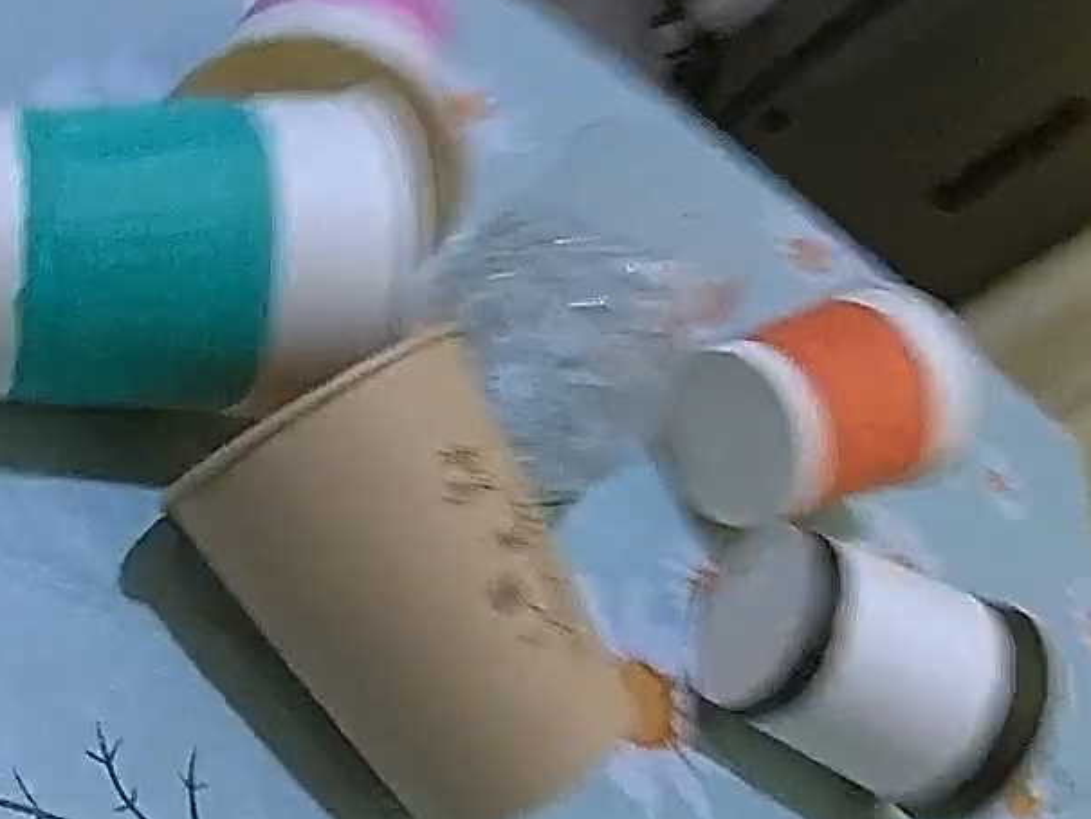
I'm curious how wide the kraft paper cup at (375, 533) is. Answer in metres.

0.055 metres.

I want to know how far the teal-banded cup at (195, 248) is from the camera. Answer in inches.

7.3 inches.

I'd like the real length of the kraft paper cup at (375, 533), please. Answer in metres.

0.087 metres.

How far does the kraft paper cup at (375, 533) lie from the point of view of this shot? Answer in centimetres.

19.2 centimetres.

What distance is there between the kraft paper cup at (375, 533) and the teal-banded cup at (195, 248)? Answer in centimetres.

6.1 centimetres.

